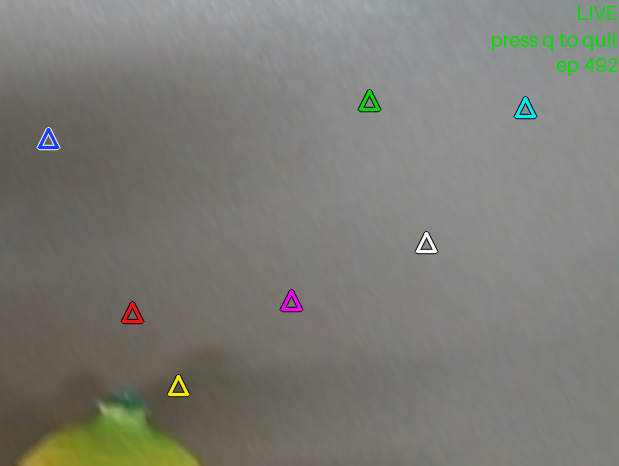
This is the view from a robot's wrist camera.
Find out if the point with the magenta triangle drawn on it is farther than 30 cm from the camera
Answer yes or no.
No.

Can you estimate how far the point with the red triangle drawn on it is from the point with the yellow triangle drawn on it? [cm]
1.8 cm.

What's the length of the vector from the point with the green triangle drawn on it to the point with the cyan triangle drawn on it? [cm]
2.9 cm.

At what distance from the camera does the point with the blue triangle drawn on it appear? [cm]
15.2 cm.

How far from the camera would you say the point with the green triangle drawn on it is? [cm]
16.2 cm.

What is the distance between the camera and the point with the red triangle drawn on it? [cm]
16.1 cm.

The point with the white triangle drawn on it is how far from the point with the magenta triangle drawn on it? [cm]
2.8 cm.

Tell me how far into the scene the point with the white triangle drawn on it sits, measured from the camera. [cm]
17.0 cm.

